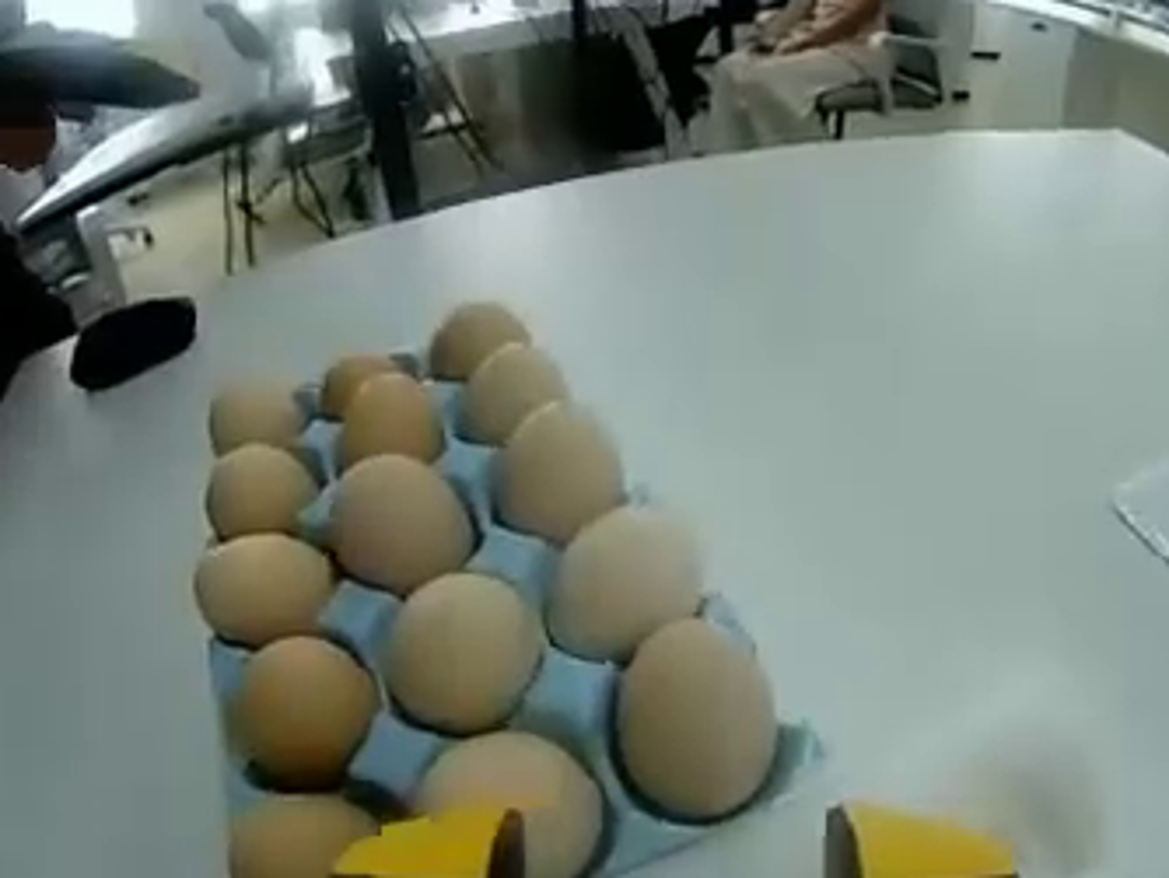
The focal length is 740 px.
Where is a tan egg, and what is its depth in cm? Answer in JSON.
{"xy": [698, 722], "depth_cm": 15.9}
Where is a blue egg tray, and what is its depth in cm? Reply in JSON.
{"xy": [565, 704], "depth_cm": 16.9}
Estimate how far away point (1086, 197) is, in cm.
52.9
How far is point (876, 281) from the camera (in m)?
0.400
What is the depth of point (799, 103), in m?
1.707
